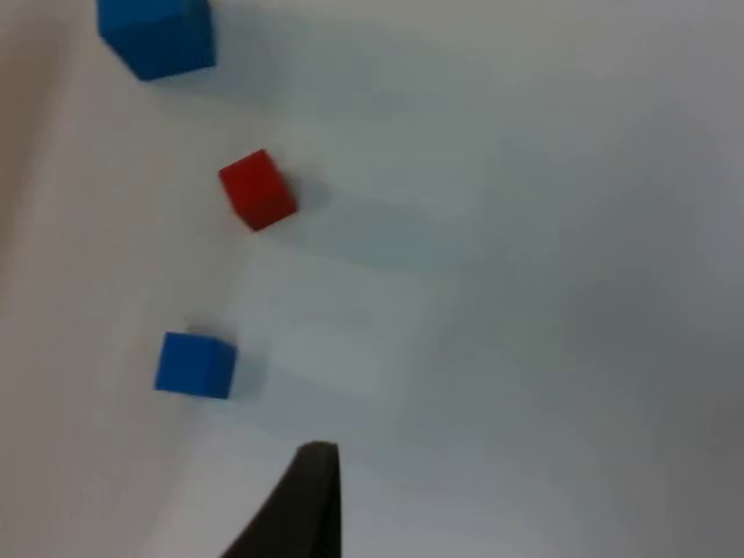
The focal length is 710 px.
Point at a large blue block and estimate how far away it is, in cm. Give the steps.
Location: (164, 37)
Edges: (105, 40), (213, 40)
Size in pixels = 213 − 105 = 108 px
Physical size ≈ 6.2 cm
Depth = focal length × physical size ÷ size in pixels = 710 × 6.2 ÷ 108 = 40.8 cm
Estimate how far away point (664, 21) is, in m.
0.399
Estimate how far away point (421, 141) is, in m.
0.401
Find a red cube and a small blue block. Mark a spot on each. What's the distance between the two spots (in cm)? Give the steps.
Red cube: pixel (259, 194), depth ≈ 37.8 cm
Small blue block: pixel (198, 363), depth ≈ 35.7 cm
Offset in the image plane ≈ 9.2 cm
Depth offset = 37.8 − 35.7 = 2.1 cm
Straight-line distance = √(offset in the image plane² + depth offset²) = √(9.2² + 2.1²) = 9.4 cm
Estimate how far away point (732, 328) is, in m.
0.345
